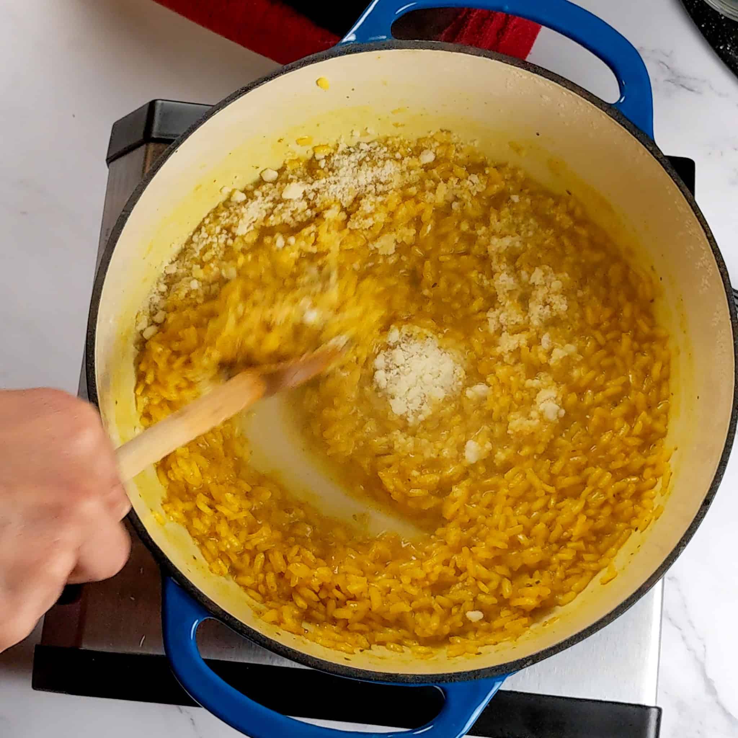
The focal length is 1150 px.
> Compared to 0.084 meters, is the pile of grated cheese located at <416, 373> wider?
nope
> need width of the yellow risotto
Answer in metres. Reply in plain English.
Probably around 0.235 meters.
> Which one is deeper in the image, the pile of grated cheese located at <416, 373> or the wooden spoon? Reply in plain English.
The pile of grated cheese is the more distant one.
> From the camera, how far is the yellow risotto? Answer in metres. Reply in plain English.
About 0.505 meters from the camera.
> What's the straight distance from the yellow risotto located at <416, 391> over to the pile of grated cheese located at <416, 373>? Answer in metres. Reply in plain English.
approx 0.008 meters
